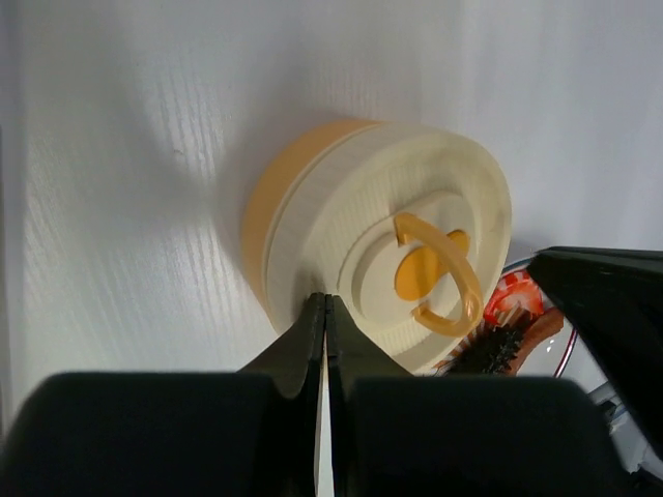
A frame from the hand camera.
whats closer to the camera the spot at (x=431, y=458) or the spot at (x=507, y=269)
spot at (x=431, y=458)
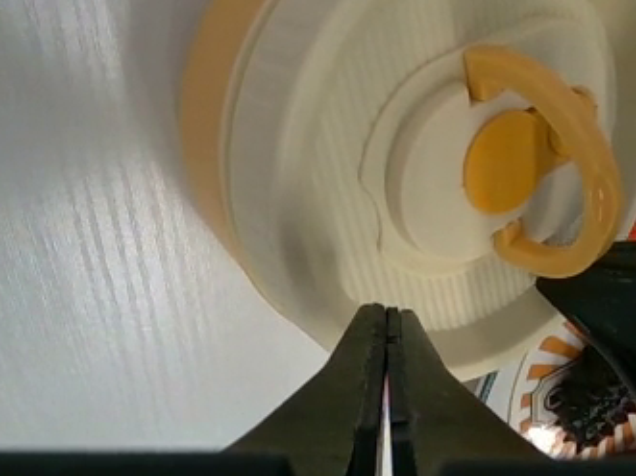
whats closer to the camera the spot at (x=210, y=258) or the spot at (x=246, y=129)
spot at (x=246, y=129)
